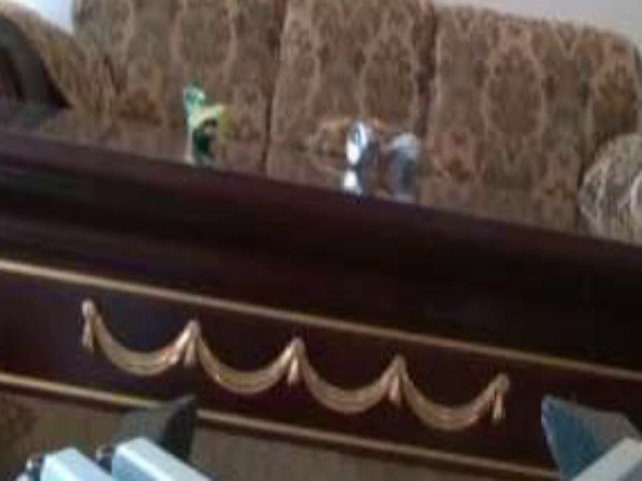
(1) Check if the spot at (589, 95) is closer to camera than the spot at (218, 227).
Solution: No
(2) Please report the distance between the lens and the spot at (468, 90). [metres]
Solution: From where the picture was taken, the spot at (468, 90) is about 2.5 meters away.
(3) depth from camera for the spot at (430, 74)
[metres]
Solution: The spot at (430, 74) appears at a camera distance of 2.5 meters.
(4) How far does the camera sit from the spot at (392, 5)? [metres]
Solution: The camera sees the spot at (392, 5) at a depth of 2.5 meters.
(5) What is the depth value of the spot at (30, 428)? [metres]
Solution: From the viewpoint of this photo, the spot at (30, 428) is 1.5 meters away.
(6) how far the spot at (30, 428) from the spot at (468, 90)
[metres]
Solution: The spot at (30, 428) and the spot at (468, 90) sit about 1.6 meters from each other.
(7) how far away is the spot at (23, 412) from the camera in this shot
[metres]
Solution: Seen from the camera, the spot at (23, 412) lies at a depth of 1.6 meters.
